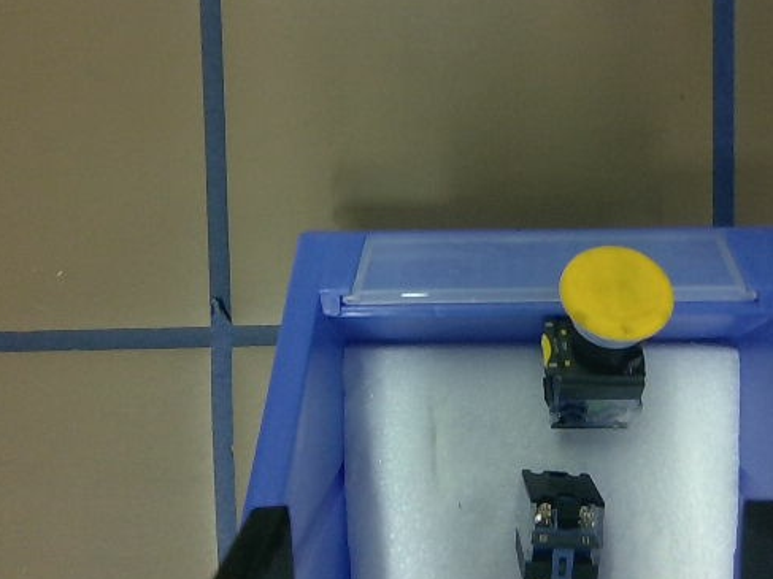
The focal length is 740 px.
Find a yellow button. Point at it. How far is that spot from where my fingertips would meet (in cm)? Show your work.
Where the fingertips would meet: pixel (510, 523), depth ~ 16.0 cm
Yellow button: pixel (616, 292), depth ~ 24.9 cm
Forward = object depth - fingertip depth = 24.9 - 16.0 = 8.9 cm
Right of the fingertips ~ 4.3 cm
Down from the fingertips ~ -4.6 cm
Straight-line distance = sqrt(forward**2 + right**2 + down**2) = sqrt(8.9**2 + 4.3**2 + (-4.6)**2) = 10.9 cm
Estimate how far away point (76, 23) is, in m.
0.347
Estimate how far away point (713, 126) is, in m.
0.345
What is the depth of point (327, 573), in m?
0.298
